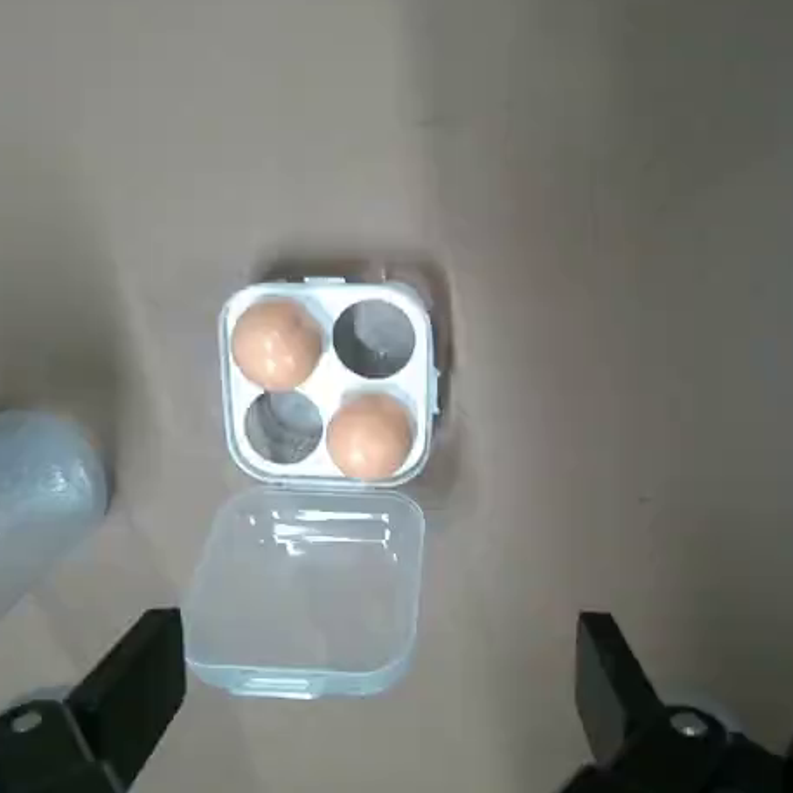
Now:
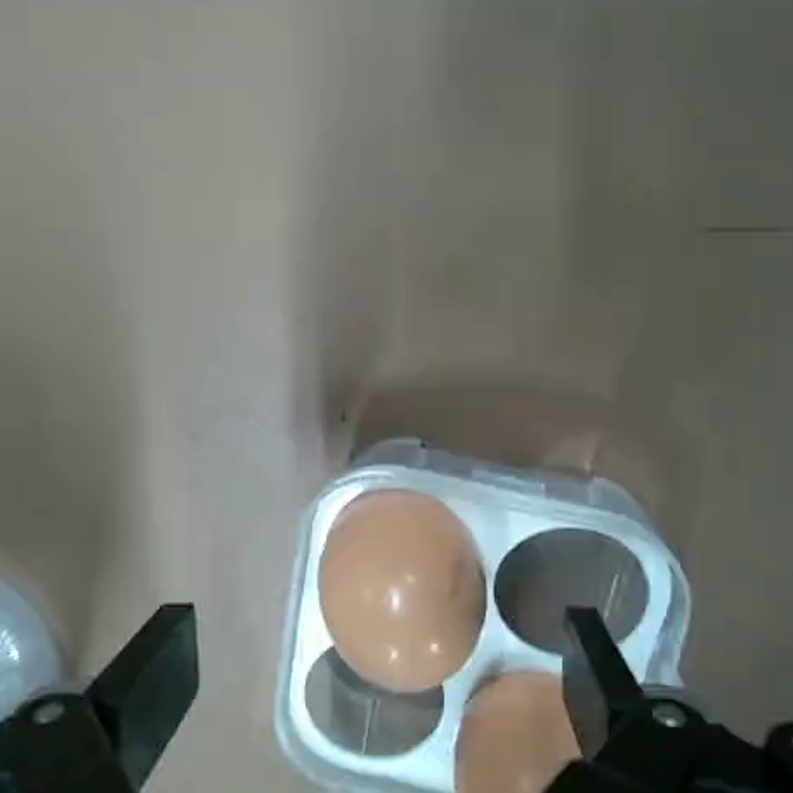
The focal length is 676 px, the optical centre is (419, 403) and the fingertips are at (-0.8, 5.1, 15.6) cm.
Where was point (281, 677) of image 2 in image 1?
[228, 421]
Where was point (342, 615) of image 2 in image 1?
[243, 358]
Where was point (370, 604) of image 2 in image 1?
[256, 350]
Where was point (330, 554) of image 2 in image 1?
[235, 334]
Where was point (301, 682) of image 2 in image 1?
[240, 423]
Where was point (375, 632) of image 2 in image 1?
[260, 362]
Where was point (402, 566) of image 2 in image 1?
[270, 328]
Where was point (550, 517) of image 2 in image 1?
[354, 297]
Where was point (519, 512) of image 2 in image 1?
[332, 294]
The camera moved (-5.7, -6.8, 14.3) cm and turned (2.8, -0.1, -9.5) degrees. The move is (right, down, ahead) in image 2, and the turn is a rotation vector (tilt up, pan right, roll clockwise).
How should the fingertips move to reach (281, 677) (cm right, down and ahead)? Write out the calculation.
In image 1: (228, 421)
Lens distortion: small
With the camera's turn undone = (228, 421) rotated by (-2.8, 0.1, 9.5) degrees = (226, 422)
Parallax in y = 422 − 677 = -255 px
Pixels from centre = 422 − 403 = 19 px
Depth = (focal length × move down − pixels from centre × move ahead) ÷ parallax = (676 × (-6.8) − 19 × 14.3) ÷ (-255) = (-4596.8 − 271.7) ÷ (-255) = -4868.5 ÷ (-255) = 19.1 cm
Right of the camera = (x − centre x) × depth ÷ focal length = (281 − 419) × 19.1 ÷ 676 = -3.9 cm
Down from the camera = (y − centre y) × depth ÷ focal length = (677 − 403) × 19.1 ÷ 676 = 7.7 cm
Offset = (right, down, depth) − fingertips = (-3.9, 7.7, 19.1) − (-0.8, 5.1, 15.6) = (-3.1, 2.6, 3.5) cm
If I closed now, would that point be between the fingertips? no
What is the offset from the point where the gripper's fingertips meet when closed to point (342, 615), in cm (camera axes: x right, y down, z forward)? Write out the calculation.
In image 1: (243, 358)
Lens distortion: small
With the camera's turn undone = (243, 358) rotated by (-2.8, 0.1, 9.5) degrees = (252, 363)
Parallax in y = 363 − 615 = -252 px
Pixels from centre = 363 − 403 = -40 px
Depth = (focal length × move down − pixels from centre × move ahead) ÷ parallax = (676 × (-6.8) − (-40) × 14.3) ÷ (-252) = (-4596.8 − (-572)) ÷ (-252) = -4024.8 ÷ (-252) = 16.0 cm
Right of the camera = (x − centre x) × depth ÷ focal length = (342 − 419) × 16.0 ÷ 676 = -1.8 cm
Down from the camera = (y − centre y) × depth ÷ focal length = (615 − 403) × 16.0 ÷ 676 = 5.0 cm
Offset = (right, down, depth) − fingertips = (-1.8, 5.0, 16.0) − (-0.8, 5.1, 15.6) = (-1.0, -0.1, 0.4) cm
If I closed now, would that point be between the fingertips? yes
